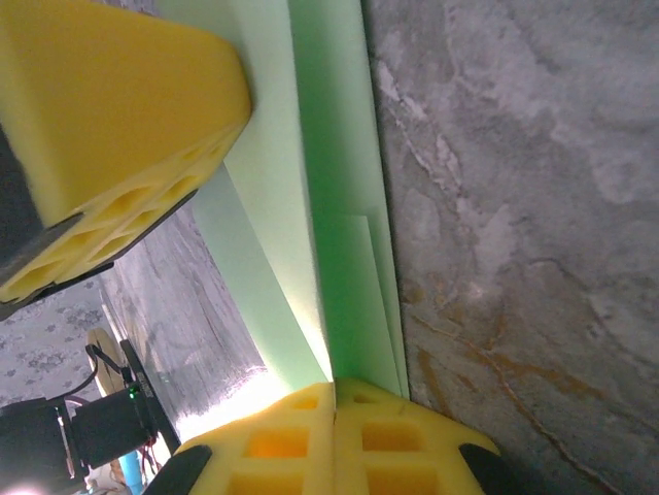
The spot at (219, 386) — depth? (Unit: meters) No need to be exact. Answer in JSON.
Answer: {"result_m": 0.19}
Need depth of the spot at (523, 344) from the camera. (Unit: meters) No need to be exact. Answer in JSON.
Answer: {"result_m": 0.06}
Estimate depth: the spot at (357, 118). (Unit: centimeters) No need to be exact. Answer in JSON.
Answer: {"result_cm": 7}
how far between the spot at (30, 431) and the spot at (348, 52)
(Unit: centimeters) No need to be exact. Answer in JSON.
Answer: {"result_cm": 43}
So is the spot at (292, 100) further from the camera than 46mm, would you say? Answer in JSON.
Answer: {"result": true}
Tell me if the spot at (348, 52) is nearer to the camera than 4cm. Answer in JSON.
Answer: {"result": false}
